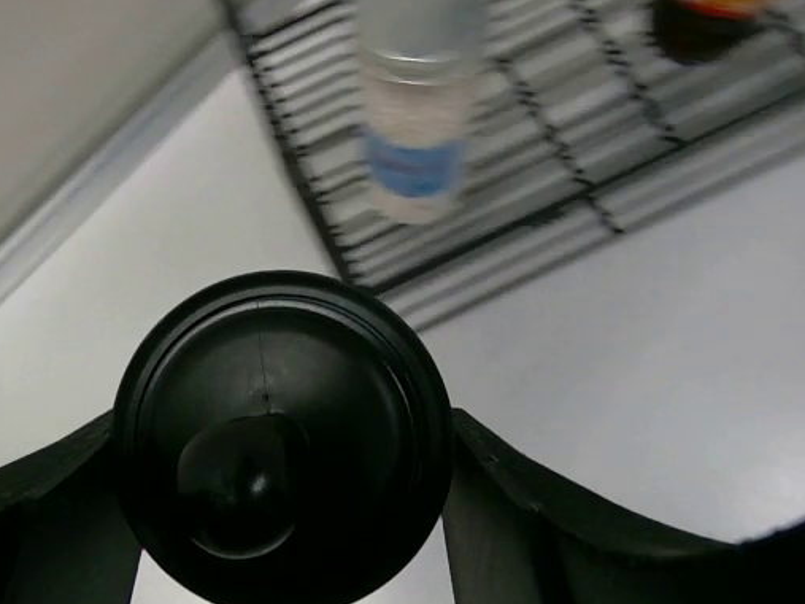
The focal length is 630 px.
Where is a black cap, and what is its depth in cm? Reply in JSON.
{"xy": [285, 428], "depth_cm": 10.2}
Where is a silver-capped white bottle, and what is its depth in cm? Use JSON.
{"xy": [419, 5], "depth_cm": 24.0}
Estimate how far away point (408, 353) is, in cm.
11.7
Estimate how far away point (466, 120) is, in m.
0.284
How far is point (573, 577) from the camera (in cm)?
6.6
